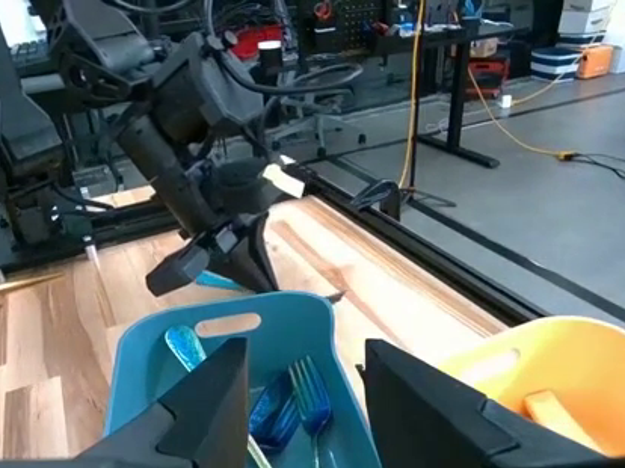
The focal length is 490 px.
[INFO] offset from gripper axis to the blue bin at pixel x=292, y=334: right by 8 millimeters, down by 112 millimeters
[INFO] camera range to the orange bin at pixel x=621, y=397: 286 millimeters
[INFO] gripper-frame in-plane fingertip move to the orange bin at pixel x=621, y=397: right by 199 millimeters, down by 115 millimeters
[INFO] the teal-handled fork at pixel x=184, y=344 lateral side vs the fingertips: left
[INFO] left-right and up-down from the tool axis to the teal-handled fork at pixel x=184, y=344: left by 66 millimeters, down by 109 millimeters
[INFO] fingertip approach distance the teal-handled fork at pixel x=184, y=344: 200 millimeters
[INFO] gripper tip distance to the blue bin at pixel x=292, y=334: 248 millimeters
